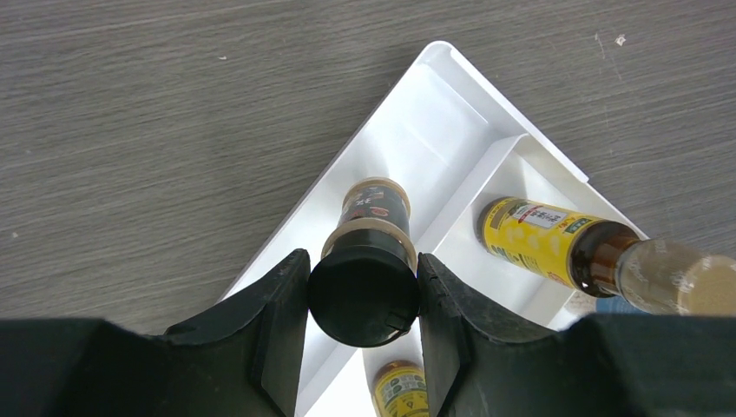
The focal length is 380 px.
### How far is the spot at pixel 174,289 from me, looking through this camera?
0.253 metres.

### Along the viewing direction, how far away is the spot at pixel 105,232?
0.243 metres.

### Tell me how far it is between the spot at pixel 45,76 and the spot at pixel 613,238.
0.327 metres.

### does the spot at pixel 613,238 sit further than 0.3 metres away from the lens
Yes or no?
No.

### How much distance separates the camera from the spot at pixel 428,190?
0.266 metres.

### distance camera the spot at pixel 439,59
0.236 metres.

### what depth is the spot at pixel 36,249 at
0.239 metres.

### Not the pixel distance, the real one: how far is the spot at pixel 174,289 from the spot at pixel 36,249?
0.088 metres.

